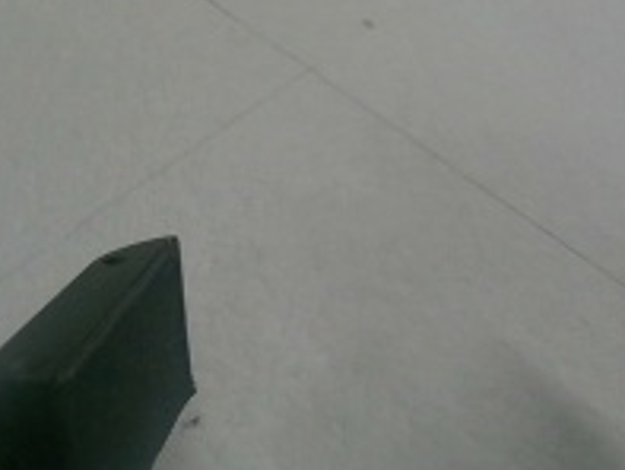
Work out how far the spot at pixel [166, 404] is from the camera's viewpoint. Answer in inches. 3.7 in
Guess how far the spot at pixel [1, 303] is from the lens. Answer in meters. 0.146 m
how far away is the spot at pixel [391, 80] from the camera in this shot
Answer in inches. 7.1 in
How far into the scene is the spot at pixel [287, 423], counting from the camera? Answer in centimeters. 12.9 cm
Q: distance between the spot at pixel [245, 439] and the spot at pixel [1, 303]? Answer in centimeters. 5.9 cm
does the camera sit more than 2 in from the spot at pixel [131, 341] Yes
